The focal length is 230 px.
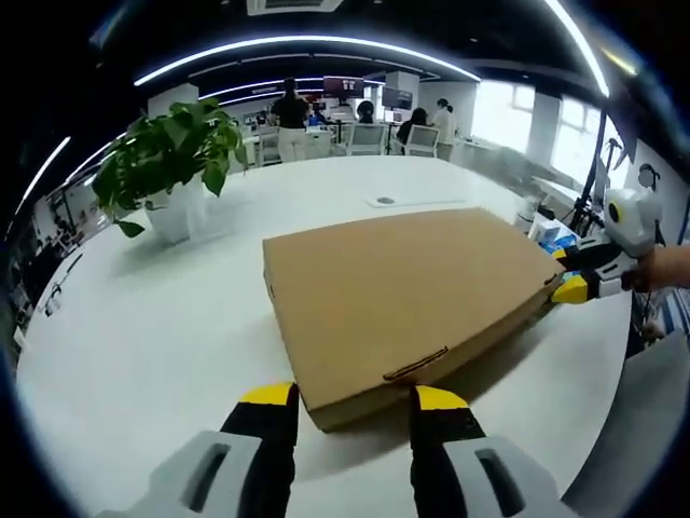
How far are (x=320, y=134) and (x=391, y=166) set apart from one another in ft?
7.461

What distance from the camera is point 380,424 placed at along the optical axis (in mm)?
161

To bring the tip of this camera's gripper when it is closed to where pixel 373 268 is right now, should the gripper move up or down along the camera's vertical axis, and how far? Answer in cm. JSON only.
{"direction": "up", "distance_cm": 6.0}

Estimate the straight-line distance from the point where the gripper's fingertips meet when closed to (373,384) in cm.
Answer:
3.0

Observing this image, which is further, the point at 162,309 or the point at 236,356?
the point at 162,309

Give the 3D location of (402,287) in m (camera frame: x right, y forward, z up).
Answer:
(0.030, 0.145, -0.004)

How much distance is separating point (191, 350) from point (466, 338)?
0.875 ft

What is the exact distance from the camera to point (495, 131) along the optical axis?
3226mm

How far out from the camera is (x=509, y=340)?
220mm

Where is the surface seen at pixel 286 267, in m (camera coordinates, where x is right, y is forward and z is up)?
(-0.050, 0.158, 0.010)

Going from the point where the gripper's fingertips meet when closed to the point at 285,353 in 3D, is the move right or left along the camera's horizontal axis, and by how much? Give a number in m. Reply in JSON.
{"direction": "left", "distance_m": 0.068}

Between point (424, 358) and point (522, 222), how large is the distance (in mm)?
359

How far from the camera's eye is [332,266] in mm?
159

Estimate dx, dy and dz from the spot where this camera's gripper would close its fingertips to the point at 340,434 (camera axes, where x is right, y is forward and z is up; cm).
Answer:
(-1.0, 3.0, -7.3)

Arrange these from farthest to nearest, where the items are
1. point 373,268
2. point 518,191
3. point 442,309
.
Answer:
point 518,191, point 373,268, point 442,309

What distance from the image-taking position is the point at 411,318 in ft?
0.414

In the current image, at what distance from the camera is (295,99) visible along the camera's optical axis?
187.7 cm

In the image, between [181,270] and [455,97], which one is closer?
[181,270]

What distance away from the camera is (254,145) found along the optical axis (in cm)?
245.6

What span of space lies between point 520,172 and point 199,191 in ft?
11.269

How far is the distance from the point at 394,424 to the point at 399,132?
3305 millimetres

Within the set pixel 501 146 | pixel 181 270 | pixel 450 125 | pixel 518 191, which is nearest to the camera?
pixel 181 270

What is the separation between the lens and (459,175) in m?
0.812

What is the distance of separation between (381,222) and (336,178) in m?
0.511

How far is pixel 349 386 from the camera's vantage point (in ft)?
0.314

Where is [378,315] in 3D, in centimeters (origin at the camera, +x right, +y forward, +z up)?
(1.3, 12.7, -1.9)
